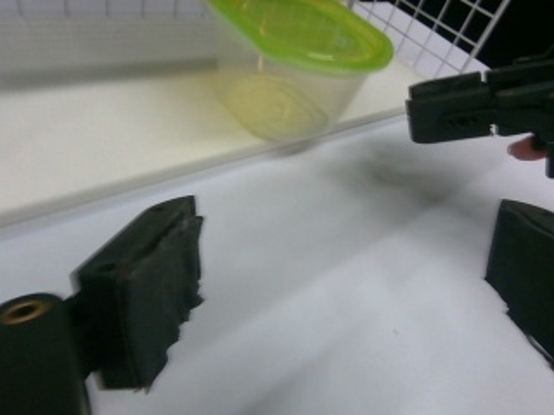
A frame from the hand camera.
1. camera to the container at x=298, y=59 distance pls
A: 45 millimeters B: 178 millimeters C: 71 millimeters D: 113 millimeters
B
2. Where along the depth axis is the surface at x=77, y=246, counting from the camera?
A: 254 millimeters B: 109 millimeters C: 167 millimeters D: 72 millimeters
C
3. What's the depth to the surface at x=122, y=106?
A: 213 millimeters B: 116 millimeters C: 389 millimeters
A
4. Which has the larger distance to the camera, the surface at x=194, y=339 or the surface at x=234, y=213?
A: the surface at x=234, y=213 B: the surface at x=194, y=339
A
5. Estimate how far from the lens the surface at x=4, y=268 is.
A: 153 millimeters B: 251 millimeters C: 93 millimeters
A
